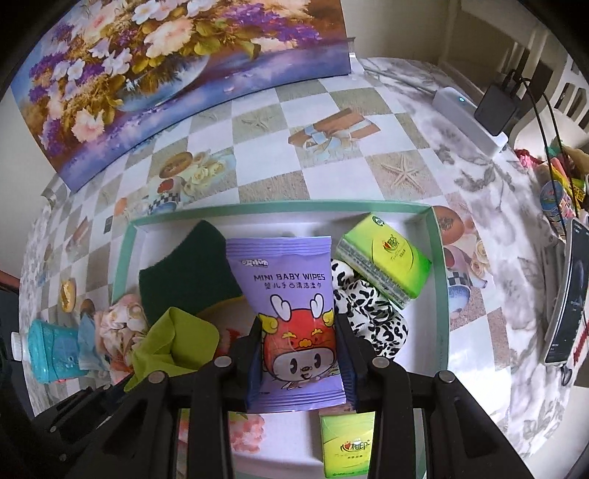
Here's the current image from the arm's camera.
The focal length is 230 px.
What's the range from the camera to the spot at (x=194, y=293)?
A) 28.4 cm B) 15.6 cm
B
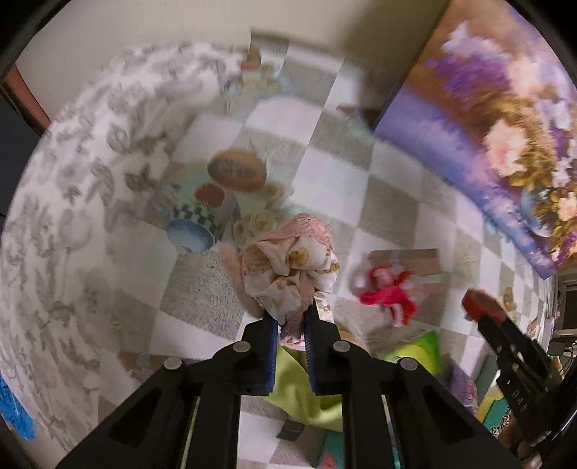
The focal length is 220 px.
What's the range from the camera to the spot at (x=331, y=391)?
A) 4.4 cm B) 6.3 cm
B
